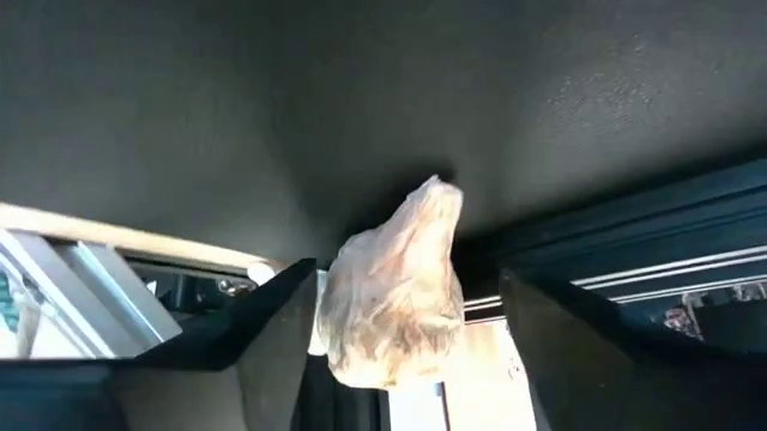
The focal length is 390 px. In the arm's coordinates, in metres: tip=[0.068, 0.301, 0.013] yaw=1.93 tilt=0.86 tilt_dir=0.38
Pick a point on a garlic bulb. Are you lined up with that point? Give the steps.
Garlic bulb: pixel (396, 293)
Going straight down, the gripper lands at: (419, 280)
Gap right in the image ≈ -0.006 m
Gap up in the image ≈ -0.002 m
Image right, in the arm's axes = (cos(yaw), sin(yaw)) = (cos(1.93), sin(1.93)) = (-0.352, 0.936)
Image up, in the arm's axes = (-sin(yaw), cos(yaw)) = (-0.936, -0.352)
Move = gap right × image right + gap up × image up = -0.006 × (-0.352, 0.936) + (-0.002) × (-0.936, -0.352) = (0.004, -0.005) m
New position = tip + move = (0.068, 0.301) + (0.004, -0.005) = (0.072, 0.296) m
Distance to move = √(0.004² + (-0.005)²) = 0.006 m
Lined up (within 0.02 m)? 0.006 < 0.02, so yes
